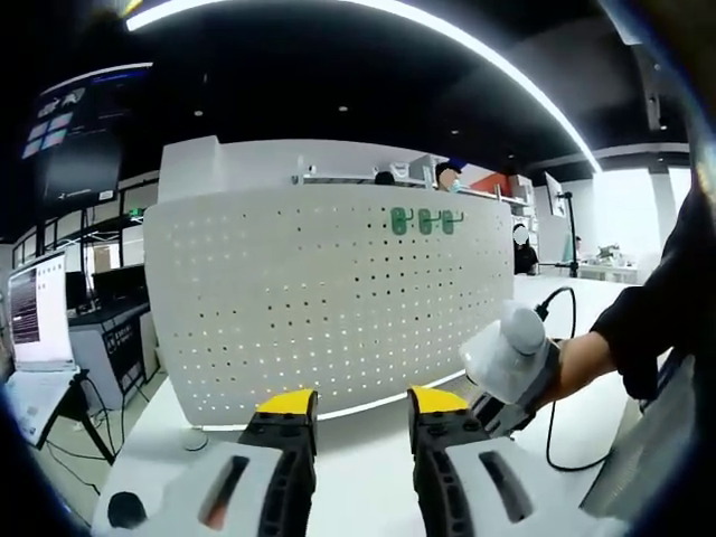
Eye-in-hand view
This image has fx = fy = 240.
Estimate the distance that separates the white pegboard mounting plate near x=324, y=302 and the spot at x=430, y=194. Give it in m. Answer: I get 0.25 metres.
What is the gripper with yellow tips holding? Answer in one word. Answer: Nothing
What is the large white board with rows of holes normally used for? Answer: Hanging tools or other items
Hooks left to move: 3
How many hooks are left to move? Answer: 3 hooks
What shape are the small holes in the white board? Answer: Round
